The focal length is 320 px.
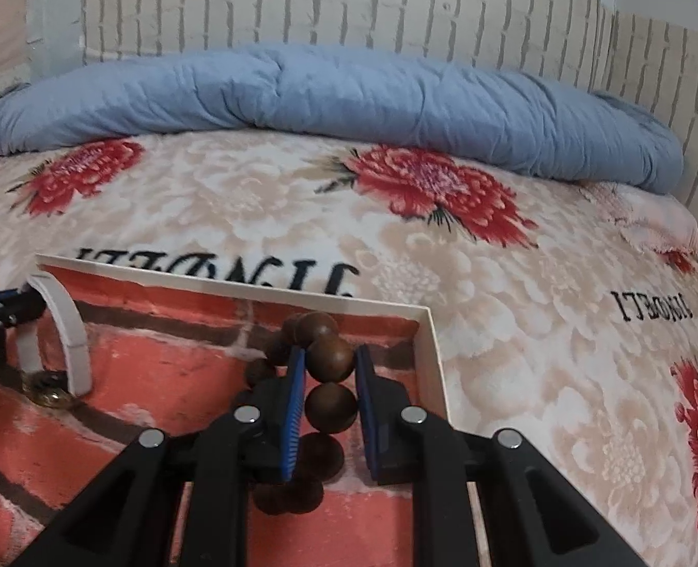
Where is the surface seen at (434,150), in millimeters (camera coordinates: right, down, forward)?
(151, -229, 504)

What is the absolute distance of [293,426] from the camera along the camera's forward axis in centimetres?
7.7

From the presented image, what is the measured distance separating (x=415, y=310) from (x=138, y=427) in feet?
0.613

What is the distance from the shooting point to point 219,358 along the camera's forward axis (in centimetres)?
18.6

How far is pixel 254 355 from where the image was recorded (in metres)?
0.194

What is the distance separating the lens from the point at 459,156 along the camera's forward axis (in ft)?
1.681

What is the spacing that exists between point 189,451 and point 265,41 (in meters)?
0.983

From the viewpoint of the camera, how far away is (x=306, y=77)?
452mm

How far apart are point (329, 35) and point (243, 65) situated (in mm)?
421

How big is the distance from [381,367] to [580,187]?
2.146 feet

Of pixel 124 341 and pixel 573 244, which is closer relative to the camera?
pixel 124 341

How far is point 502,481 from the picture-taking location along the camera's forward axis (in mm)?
55

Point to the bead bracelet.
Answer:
[330,359]

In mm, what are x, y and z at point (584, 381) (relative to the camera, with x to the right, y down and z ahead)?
(196, 82, 201)

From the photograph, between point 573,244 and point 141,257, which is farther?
point 573,244

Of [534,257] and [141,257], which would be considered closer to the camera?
[141,257]

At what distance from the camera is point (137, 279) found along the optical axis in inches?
7.45

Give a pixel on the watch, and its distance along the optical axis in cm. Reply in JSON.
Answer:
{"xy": [70, 341], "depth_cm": 12.1}

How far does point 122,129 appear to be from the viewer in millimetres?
436
